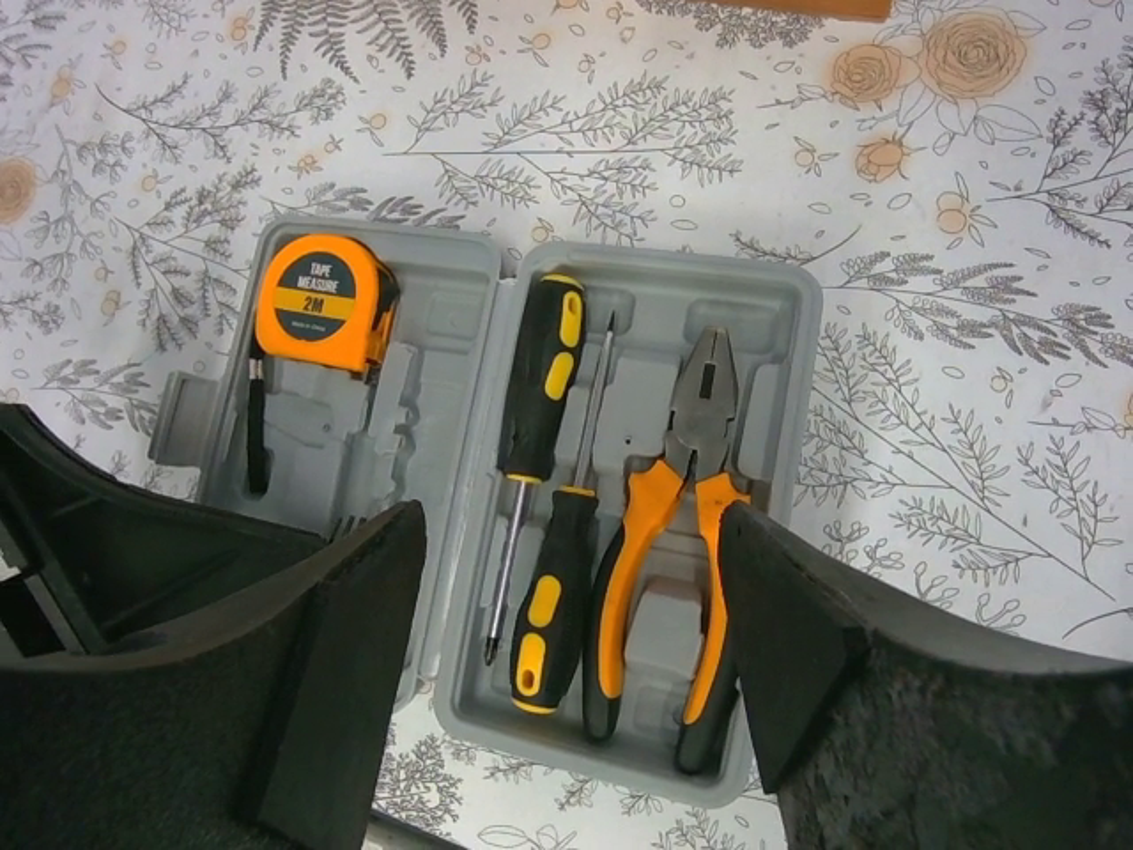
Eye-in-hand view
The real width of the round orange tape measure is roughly 0.061 meters.
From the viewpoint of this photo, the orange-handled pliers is 0.261 meters away.
